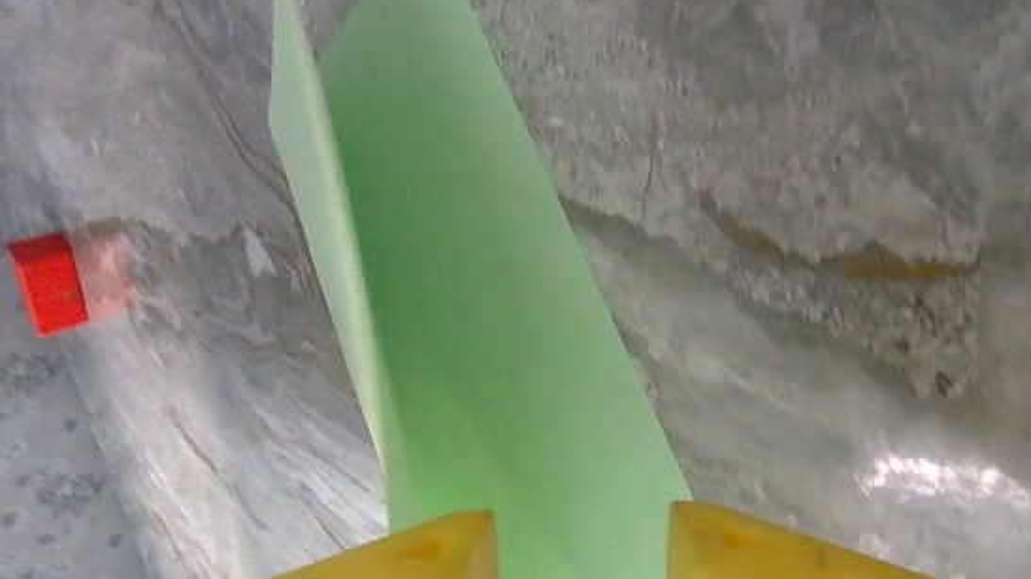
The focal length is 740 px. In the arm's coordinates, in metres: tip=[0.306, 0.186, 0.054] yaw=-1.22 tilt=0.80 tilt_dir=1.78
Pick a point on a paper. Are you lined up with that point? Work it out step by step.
Paper: pixel (479, 338)
Where the gripper would land if lowered straight down: (757, 420)
Error right in the picture ≈ -0.069 m
Error up in the picture ≈ -0.007 m (measured parallel to the ground, though from here the point appears above the landing spot)
Picture right, in the arm's axes = (cos(yaw), sin(yaw)) = (cos(-1.22), sin(-1.22)) = (0.344, -0.939)
Picture up, in the arm's axes = (-sin(yaw), cos(yaw)) = (0.939, 0.344)
Move = error right * picture right + error up * picture up = -0.069 * (0.344, -0.939) + (-0.007) * (0.939, 0.344) = (-0.030, 0.062) m
Goal = tip + move = (0.306, 0.186) + (-0.030, 0.062) = (0.276, 0.248) m
Distance to move = sqrt((-0.030)^2 + 0.062^2) = 0.069 m
Lined up (within 0.02 m)? 0.069 >= 0.02, so no
